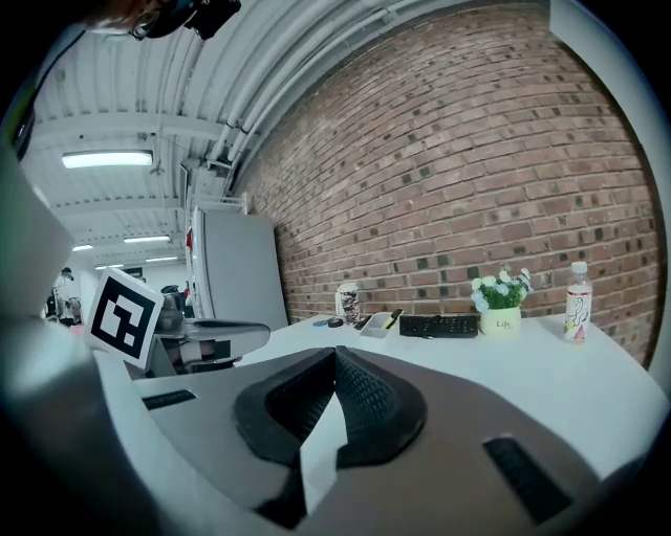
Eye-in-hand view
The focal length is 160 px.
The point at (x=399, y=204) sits 590 mm from the camera.
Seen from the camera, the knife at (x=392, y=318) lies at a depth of 398 mm.
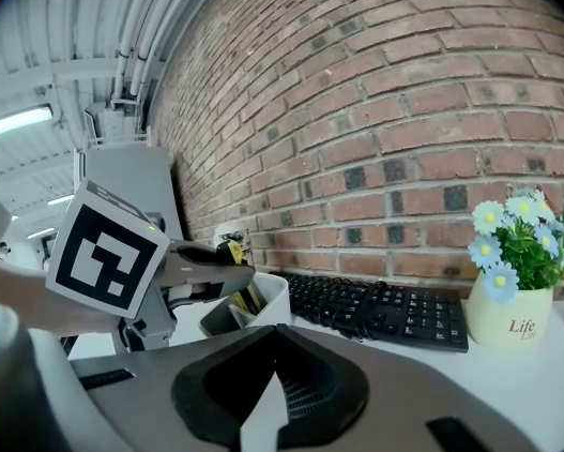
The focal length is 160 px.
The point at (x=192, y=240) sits 965 mm from the camera.
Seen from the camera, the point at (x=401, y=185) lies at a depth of 249 mm.
